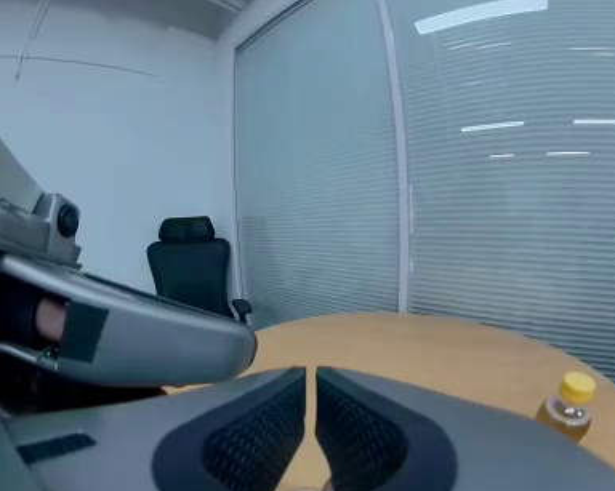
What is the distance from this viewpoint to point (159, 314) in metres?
0.074

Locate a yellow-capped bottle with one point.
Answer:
(570,407)

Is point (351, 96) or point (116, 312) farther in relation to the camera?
point (351, 96)

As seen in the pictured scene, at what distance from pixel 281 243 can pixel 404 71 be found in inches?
38.63

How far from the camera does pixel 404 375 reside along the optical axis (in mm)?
477

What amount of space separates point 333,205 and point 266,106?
2.432 ft

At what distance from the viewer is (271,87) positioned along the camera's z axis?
1.222 meters

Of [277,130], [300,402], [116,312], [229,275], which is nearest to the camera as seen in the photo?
[116,312]

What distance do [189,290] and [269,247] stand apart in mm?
580

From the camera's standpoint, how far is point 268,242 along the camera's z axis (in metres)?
1.353

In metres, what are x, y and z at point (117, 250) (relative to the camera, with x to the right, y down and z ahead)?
(-1.134, 0.025, 1.233)

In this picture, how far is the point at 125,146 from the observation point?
1216mm

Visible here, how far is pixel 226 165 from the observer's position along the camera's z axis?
152.2 centimetres

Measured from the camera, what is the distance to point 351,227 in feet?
3.284

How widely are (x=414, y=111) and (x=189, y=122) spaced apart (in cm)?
142.9

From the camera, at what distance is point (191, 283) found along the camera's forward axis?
1402 millimetres

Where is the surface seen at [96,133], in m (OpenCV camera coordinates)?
(-1.236, -0.663, 1.086)

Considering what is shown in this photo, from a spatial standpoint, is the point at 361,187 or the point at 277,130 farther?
the point at 277,130
